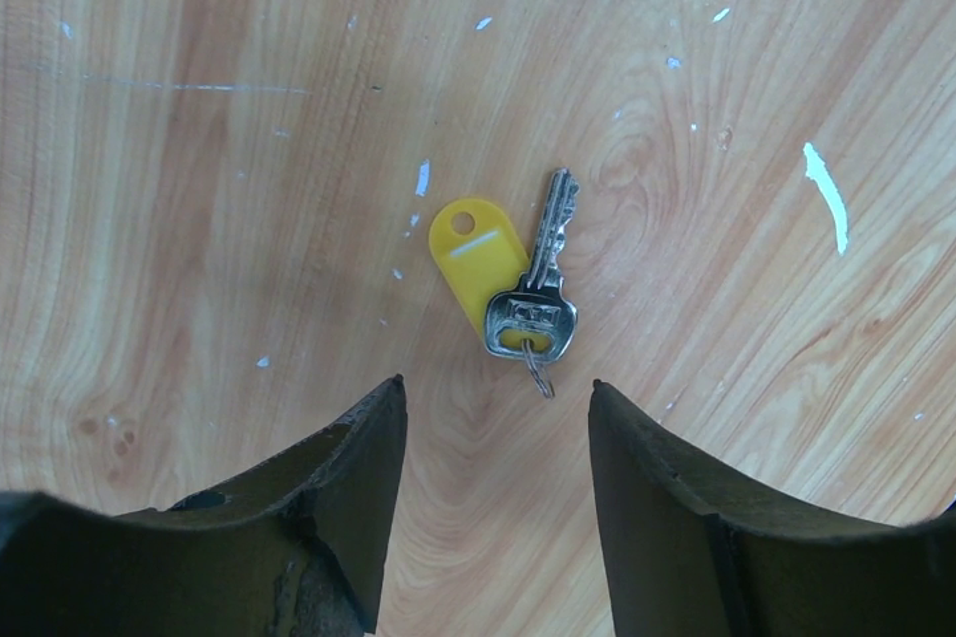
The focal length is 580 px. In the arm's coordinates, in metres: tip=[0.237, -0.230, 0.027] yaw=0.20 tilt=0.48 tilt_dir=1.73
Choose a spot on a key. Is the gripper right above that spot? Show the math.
Key: pixel (529, 311)
Spot straight below the gripper: (496, 358)
Error right in the picture ≈ 0.008 m
Error up in the picture ≈ 0.017 m
Picture right, in the arm's axes = (cos(yaw), sin(yaw)) = (cos(0.20), sin(0.20)) = (0.980, 0.199)
Picture up, in the arm's axes = (-sin(yaw), cos(yaw)) = (-0.199, 0.980)
Move = error right · picture right + error up · picture up = 0.008 · (0.980, 0.199) + 0.017 · (-0.199, 0.980) = (0.004, 0.018) m
New position = tip + move = (0.237, -0.230) + (0.004, 0.018) = (0.241, -0.212) m
Distance to move = √(0.004² + 0.018²) = 0.018 m
Lined up (within 0.02 m)? 0.018 < 0.02, so yes
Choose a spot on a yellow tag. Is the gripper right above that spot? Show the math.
Yellow tag: pixel (478, 252)
Spot straight below the gripper: (496, 358)
Error right in the picture ≈ -0.005 m
Error up in the picture ≈ 0.033 m
Picture right, in the arm's axes = (cos(yaw), sin(yaw)) = (cos(0.20), sin(0.20)) = (0.980, 0.199)
Picture up, in the arm's axes = (-sin(yaw), cos(yaw)) = (-0.199, 0.980)
Move = error right · picture right + error up · picture up = -0.005 · (0.980, 0.199) + 0.033 · (-0.199, 0.980) = (-0.011, 0.031) m
New position = tip + move = (0.237, -0.230) + (-0.011, 0.031) = (0.226, -0.199) m
Distance to move = √((-0.011)² + 0.031²) = 0.033 m
Lined up (within 0.02 m)? 0.033 ≥ 0.02, so no
